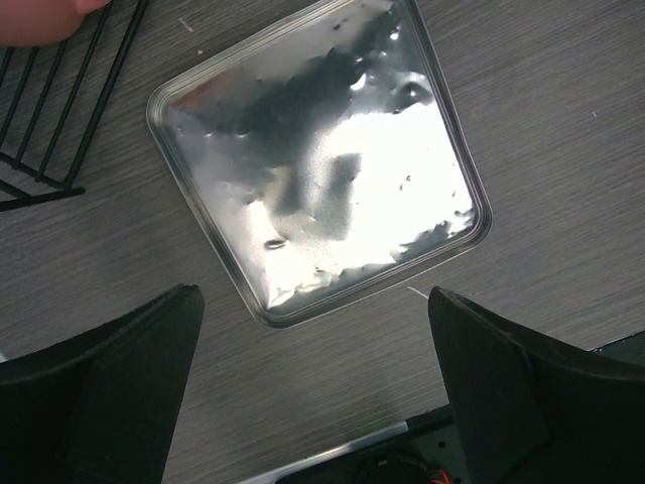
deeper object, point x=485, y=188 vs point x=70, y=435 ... Point x=485, y=188.
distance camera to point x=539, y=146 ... 27 cm.
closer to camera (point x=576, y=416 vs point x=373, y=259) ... Point x=576, y=416.
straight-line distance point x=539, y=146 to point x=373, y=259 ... 14 cm.
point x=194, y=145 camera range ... 27 cm.
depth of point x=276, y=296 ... 30 cm.
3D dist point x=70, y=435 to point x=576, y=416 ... 9 cm.
